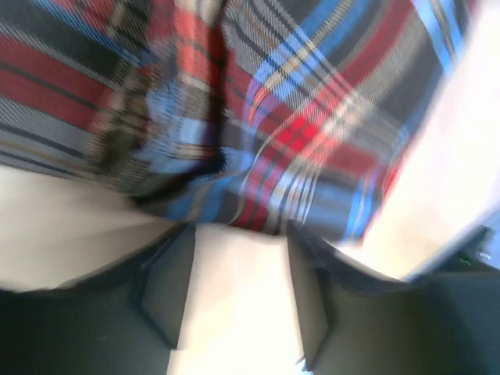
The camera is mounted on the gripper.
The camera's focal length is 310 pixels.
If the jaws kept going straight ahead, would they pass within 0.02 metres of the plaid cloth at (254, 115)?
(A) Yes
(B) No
B
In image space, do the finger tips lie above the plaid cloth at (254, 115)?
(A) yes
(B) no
B
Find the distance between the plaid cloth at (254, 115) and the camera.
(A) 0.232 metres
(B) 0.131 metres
B
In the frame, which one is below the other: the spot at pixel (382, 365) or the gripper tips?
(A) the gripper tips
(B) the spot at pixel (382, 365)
B
